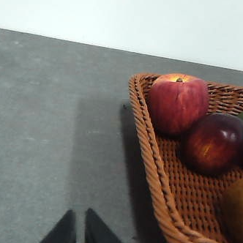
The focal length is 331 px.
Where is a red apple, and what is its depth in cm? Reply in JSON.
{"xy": [178, 103], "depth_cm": 36.7}
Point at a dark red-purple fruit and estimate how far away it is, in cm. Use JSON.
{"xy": [214, 143], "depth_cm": 32.2}
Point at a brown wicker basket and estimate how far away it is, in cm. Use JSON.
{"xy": [185, 206], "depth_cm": 30.7}
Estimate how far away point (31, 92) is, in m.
0.479
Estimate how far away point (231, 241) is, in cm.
27.9
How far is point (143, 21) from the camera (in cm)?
68.3
